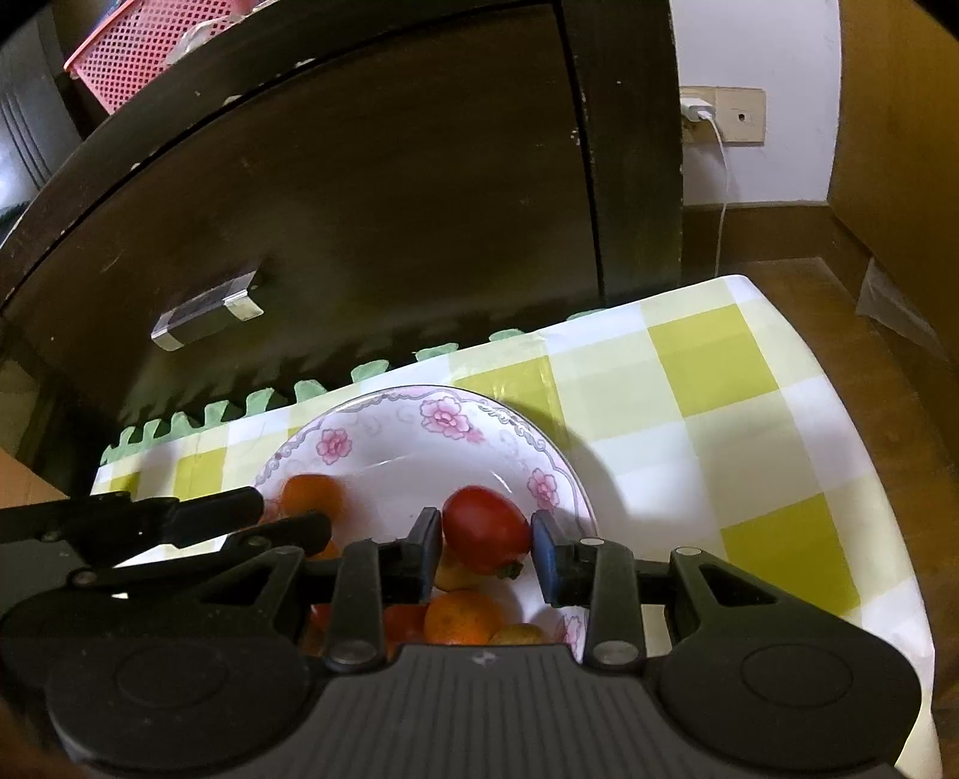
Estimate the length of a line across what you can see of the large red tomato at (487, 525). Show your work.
Actual size ≈ 2.6 cm
Edge pixels: (468, 569), (501, 495)
Size in pixels = √((501 − 468)² + (569 − 495)²) = 81 px
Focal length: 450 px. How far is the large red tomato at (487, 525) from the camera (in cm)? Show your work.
Distance from the camera = focal length × actual size ÷ size in pixels = 450 × 2.6 ÷ 81 = 14.4 cm
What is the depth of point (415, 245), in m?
0.212
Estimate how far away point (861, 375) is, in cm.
46.8
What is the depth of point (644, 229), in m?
0.203
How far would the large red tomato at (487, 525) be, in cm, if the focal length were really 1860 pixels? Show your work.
Distance from the camera = focal length × actual size ÷ size in pixels = 1860 × 2.6 ÷ 81 = 59.7 cm
